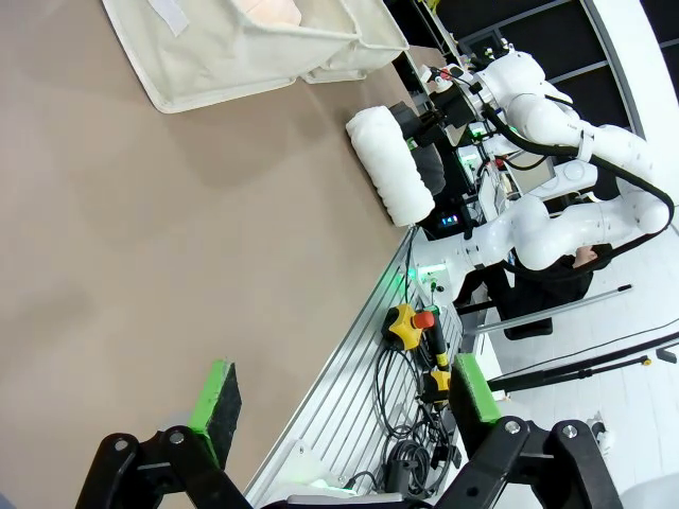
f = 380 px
I'd like the distance from the camera to the emergency-stop button at column 408, row 323. Answer: I'd say 0.831 m.
Distance, pixel column 637, row 301 to the emergency-stop button at column 408, row 323? Answer: Roughly 2.760 m in a straight line.
Tell me the distance from the camera to pixel column 637, row 301. Answer: I'd say 2.431 m.
Say the depth of pixel column 631, row 73. Answer: Its depth is about 2.776 m.
Does pixel column 624, row 141 lie beyond 0.3 m of the camera? Answer: yes
What's the depth of pixel column 125, row 231 in this frame? Answer: 0.276 m from the camera.
Would you say pixel column 105, row 494 or pixel column 484, row 155 is farther from the camera? Answer: Pixel column 484, row 155 is the farther one.
Please tell me the depth of pixel column 487, row 82 as seen from the camera. Answer: 0.683 m or so.
